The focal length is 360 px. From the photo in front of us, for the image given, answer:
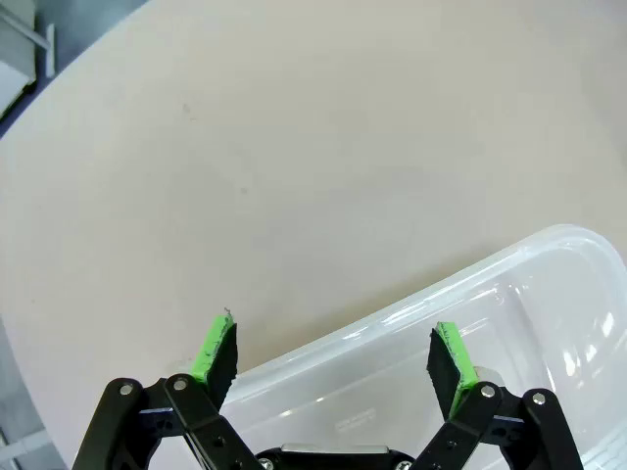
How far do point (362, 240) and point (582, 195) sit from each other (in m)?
0.18

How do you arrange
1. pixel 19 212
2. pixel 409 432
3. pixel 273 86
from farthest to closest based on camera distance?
pixel 19 212 > pixel 273 86 > pixel 409 432

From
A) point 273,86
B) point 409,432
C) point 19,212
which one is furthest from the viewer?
point 19,212

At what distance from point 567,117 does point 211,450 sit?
1.035ft

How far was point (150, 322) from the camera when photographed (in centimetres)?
25.9

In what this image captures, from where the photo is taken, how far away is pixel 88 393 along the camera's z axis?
263mm

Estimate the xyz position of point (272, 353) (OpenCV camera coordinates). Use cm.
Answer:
(-2.9, 8.1, 24.2)

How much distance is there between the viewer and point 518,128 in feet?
0.76

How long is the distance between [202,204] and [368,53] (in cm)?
17.8

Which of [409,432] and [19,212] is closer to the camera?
[409,432]

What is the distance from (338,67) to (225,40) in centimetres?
10.9

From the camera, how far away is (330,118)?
253 millimetres

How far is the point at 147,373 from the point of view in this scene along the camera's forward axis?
255 mm

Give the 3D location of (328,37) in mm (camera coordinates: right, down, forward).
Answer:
(13, -168, 262)

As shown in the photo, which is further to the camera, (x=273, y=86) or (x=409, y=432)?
(x=273, y=86)

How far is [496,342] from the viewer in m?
0.22

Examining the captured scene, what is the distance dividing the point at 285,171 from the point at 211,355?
169 millimetres

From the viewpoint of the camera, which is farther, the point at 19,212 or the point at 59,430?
the point at 19,212

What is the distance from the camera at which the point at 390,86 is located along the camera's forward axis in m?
0.25

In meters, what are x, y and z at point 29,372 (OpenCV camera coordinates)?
(-0.308, 0.144, 0.276)

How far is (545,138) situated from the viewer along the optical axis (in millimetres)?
226

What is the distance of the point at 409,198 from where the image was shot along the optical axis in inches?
9.39

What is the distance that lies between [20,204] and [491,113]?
0.47 meters
